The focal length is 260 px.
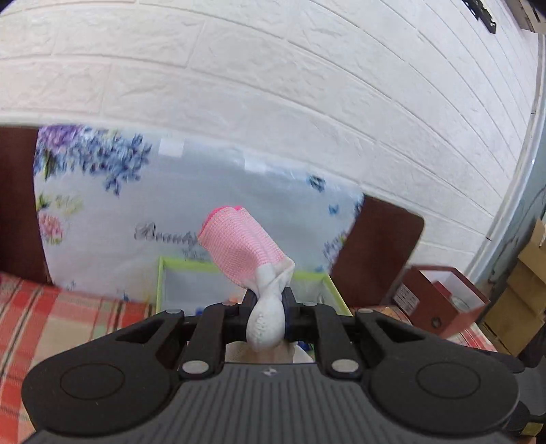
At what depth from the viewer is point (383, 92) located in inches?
12.81

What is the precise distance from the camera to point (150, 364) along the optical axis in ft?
0.186

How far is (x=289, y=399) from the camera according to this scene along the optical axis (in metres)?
0.048

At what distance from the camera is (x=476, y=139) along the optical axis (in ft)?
1.424

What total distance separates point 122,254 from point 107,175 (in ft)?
0.386

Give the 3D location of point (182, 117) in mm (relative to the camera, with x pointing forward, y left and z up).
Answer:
(277, 106, 140)

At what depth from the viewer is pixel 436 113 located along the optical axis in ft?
1.209

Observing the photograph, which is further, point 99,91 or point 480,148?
point 480,148

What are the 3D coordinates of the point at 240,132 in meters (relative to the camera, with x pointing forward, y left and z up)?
(0.308, 0.037, 0.128)

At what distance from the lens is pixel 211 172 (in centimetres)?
30.1

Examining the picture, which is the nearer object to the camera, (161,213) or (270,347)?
(270,347)

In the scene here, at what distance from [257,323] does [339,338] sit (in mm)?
37

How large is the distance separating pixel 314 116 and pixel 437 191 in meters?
0.350

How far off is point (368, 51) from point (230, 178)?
0.919ft

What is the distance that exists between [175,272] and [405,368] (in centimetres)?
34.6

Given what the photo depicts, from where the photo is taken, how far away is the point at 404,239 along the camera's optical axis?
1.557 feet

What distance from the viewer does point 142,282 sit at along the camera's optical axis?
351mm

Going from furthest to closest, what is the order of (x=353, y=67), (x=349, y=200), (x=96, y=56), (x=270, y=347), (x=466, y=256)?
(x=466, y=256)
(x=349, y=200)
(x=353, y=67)
(x=96, y=56)
(x=270, y=347)

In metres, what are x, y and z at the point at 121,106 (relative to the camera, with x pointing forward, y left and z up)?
(0.244, 0.180, 0.152)

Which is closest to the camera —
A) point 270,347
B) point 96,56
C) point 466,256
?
point 270,347

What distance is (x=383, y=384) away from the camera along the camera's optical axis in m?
0.049

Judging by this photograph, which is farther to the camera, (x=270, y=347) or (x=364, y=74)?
(x=364, y=74)

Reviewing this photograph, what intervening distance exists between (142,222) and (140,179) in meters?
0.058
